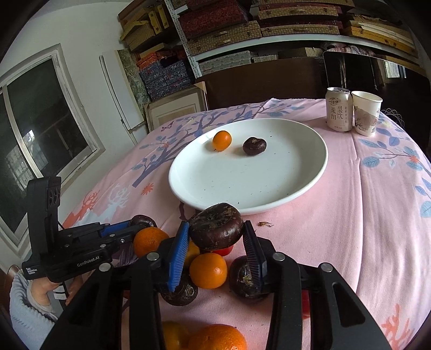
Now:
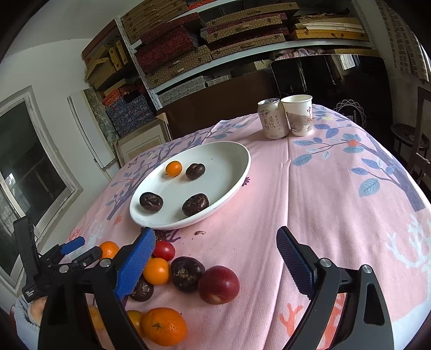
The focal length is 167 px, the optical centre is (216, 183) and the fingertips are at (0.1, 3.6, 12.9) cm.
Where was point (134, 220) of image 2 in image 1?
[175, 194]
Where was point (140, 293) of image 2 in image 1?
[181, 297]
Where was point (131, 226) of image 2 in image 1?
[166, 199]
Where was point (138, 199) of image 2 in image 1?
[179, 168]
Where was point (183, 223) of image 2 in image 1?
[246, 211]
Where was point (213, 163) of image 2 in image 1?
[274, 142]
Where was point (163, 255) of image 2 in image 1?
[221, 249]
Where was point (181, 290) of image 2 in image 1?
[241, 298]
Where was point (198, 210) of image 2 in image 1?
[267, 200]
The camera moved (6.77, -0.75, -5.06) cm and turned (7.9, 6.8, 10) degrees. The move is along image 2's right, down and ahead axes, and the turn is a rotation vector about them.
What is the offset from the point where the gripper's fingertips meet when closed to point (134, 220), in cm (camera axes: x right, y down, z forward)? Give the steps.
Same point in image 1: (175, 194)
Lens distortion: too large to triangulate
Depth ~ 24.9 cm
Right of the camera ~ -13.7 cm
Down from the camera ~ 6.2 cm
From the fingertips = (right, down, depth) - fingertips = (-13.7, 6.2, 24.9) - (0.1, 3.6, 12.9) = (-13.8, 2.6, 12.0) cm
Between the fingers? no
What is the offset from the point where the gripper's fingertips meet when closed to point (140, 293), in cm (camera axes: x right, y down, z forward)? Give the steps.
Same point in image 1: (181, 297)
Lens distortion: too large to triangulate
Depth ~ 15.7 cm
Right of the camera ~ -9.5 cm
Down from the camera ~ 13.6 cm
From the fingertips = (right, down, depth) - fingertips = (-9.5, 13.6, 15.7) - (0.1, 3.6, 12.9) = (-9.6, 10.0, 2.8) cm
Between the fingers? no
